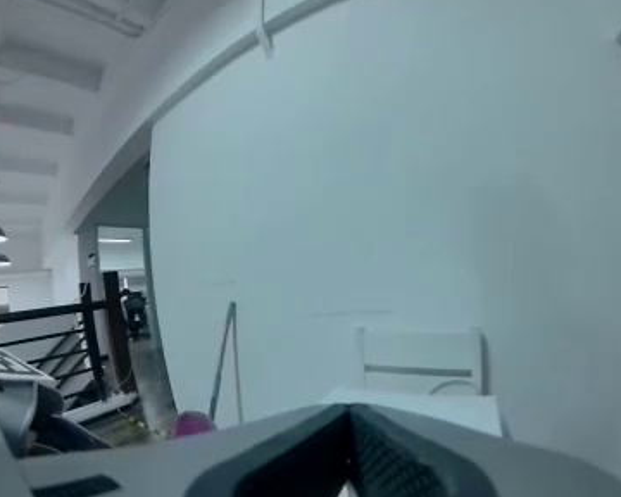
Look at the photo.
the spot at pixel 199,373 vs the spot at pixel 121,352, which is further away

The spot at pixel 121,352, it's more distant.

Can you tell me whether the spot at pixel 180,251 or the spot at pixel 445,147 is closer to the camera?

The spot at pixel 445,147 is closer to the camera.

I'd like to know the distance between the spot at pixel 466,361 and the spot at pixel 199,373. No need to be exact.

Around 124 cm.

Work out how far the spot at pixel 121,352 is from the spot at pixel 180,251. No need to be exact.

171 cm or so.

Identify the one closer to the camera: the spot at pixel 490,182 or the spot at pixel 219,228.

It's the spot at pixel 490,182.

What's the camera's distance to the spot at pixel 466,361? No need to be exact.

The depth is 54 cm.

